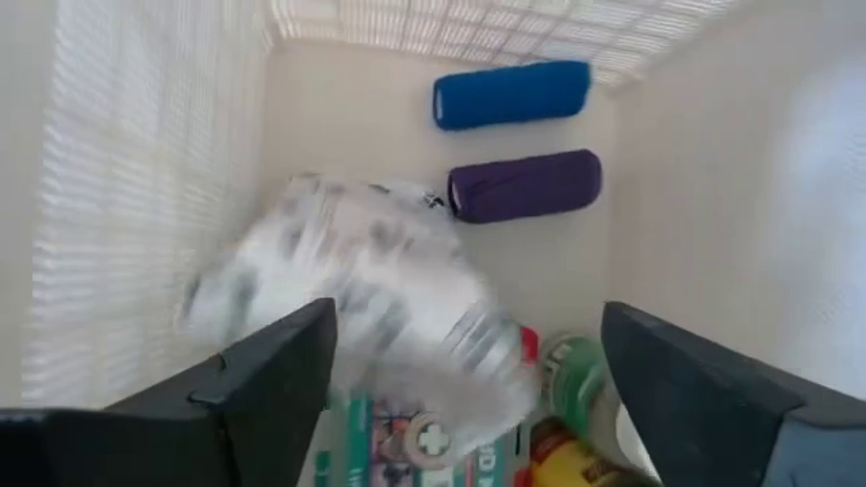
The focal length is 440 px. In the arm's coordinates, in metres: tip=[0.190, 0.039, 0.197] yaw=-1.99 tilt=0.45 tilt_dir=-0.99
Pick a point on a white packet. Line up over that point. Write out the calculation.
White packet: pixel (360, 305)
Going straight down, the gripper lands at: (418, 299)
Offset right in the picture: about -0.022 m
Offset up in the picture: about -0.001 m
Picture right, in the arm's axes = (cos(yaw), sin(yaw)) = (cos(-1.99), sin(-1.99)) = (-0.407, -0.913)
Picture up, in the arm's axes = (-sin(yaw), cos(yaw)) = (0.913, -0.407)
Move = offset right * picture right + offset up * picture up = -0.022 * (-0.407, -0.913) + (-0.001) * (0.913, -0.407) = (0.008, 0.020) m
New position = tip + move = (0.190, 0.039) + (0.008, 0.020) = (0.198, 0.059) m
Length of the move = sqrt(0.008^2 + 0.020^2) = 0.022 m
Lined up to begin with (within 0.02 m)? 0.022 >= 0.02, so no
